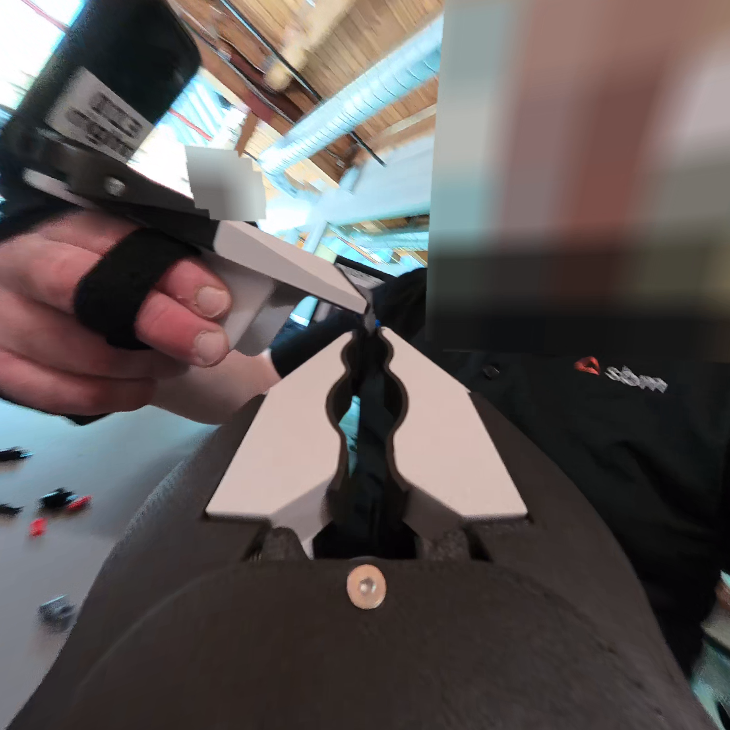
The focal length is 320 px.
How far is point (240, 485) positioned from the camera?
69 mm

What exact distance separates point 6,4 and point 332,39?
3.822 meters

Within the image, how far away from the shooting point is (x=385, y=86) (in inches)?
86.71

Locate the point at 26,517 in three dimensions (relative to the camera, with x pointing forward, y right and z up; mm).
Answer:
(201, -211, -95)

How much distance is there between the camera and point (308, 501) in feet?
0.219

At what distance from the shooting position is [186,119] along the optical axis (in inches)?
164.20

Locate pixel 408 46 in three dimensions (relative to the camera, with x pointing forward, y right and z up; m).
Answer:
(1.974, 0.265, 1.959)

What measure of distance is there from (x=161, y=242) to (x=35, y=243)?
0.045 meters

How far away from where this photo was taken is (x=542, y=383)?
30.0cm

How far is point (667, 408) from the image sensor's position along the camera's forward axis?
0.246 metres

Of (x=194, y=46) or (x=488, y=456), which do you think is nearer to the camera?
(x=488, y=456)

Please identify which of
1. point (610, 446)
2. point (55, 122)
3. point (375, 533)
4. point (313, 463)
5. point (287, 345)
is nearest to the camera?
point (313, 463)

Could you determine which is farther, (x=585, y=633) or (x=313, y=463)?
(x=313, y=463)

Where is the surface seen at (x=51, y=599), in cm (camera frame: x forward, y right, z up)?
(16.5, -16.0, -12.0)

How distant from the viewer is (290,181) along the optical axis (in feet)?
15.535

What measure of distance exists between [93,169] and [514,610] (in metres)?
0.171

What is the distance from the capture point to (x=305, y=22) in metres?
2.629

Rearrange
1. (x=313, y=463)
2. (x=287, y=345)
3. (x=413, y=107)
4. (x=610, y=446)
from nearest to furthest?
(x=313, y=463)
(x=610, y=446)
(x=287, y=345)
(x=413, y=107)

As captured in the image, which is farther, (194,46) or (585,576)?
(194,46)

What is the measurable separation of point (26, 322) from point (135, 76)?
0.124 meters

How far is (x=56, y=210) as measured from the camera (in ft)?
0.442

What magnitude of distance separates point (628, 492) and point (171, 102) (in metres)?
0.386

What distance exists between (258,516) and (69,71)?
0.201 metres
